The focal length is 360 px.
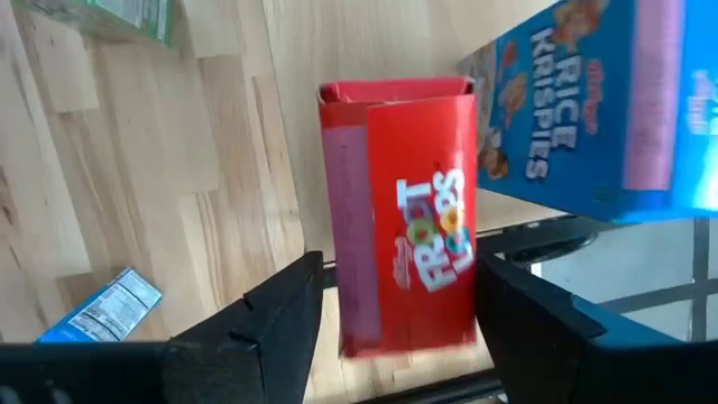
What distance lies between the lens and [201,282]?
1.164 feet

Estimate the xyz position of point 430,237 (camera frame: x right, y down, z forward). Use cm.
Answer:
(1.6, 0.8, 8.9)

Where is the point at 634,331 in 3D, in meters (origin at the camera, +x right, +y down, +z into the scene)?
(0.044, 0.021, 0.059)

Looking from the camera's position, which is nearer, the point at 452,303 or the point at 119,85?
the point at 452,303

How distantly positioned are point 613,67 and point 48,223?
0.424 metres

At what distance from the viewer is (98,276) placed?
338mm

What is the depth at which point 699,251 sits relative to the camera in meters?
1.498

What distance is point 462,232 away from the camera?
0.294 ft

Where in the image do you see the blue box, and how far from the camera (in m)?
(583, 112), 0.116 m

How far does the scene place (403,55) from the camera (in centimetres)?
20.5

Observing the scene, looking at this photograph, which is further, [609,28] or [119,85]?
[119,85]

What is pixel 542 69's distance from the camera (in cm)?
13.5

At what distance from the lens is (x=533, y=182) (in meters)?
0.144

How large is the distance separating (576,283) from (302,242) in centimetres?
142.4

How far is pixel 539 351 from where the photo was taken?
0.069 m

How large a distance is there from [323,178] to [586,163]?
0.440ft

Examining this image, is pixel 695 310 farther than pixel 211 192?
Yes

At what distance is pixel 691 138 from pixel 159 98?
0.361m
